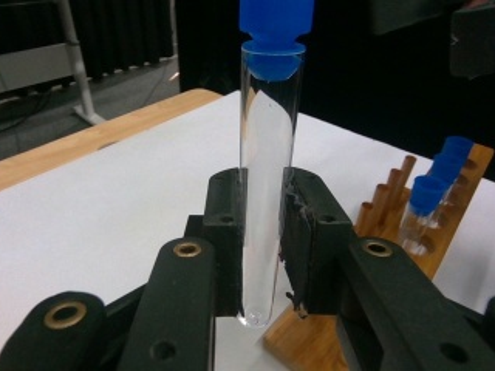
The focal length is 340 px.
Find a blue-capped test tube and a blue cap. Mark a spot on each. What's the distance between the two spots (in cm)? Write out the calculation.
Blue-capped test tube: at (274, 50), depth ≈ 6.4 cm
Blue cap: at (429, 187), depth ≈ 18.1 cm
Difference in the image plane ≈ 10.3 cm
Depth difference = 18.1 - 6.4 = 11.7 cm
Total distance = √(difference in the image plane² + depth difference²) = √(10.3² + 11.7²) = 15.6 cm
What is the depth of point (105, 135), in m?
0.501
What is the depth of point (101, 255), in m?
0.295
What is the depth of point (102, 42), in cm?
213.3
